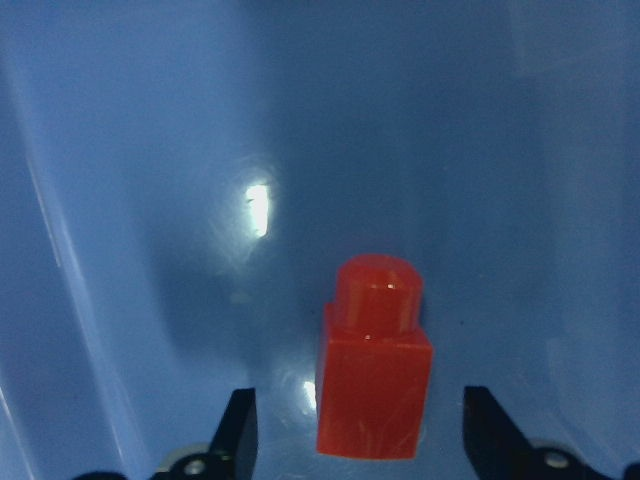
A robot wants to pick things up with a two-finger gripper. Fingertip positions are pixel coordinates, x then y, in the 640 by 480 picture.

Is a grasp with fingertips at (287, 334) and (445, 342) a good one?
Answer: Yes

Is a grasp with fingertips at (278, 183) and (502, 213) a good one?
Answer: No

